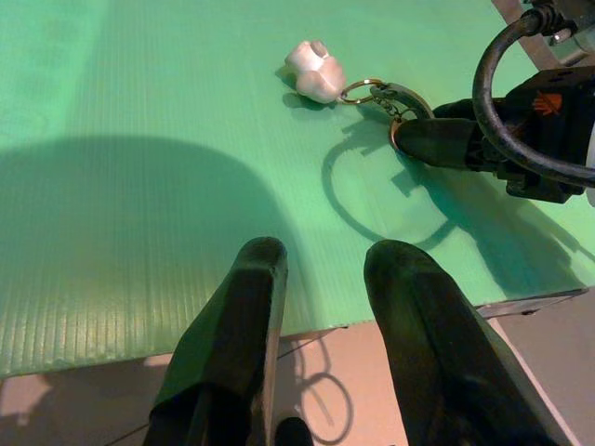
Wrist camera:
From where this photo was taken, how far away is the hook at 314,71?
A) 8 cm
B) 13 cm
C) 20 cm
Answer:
C
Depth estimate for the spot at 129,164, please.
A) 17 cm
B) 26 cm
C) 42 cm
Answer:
A
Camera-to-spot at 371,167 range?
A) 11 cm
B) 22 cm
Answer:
B
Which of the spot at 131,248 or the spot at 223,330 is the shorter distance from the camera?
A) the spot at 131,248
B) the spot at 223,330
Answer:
B
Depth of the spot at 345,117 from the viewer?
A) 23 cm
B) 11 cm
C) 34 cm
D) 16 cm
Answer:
A
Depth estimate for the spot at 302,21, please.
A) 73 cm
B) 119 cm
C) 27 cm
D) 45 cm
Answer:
C
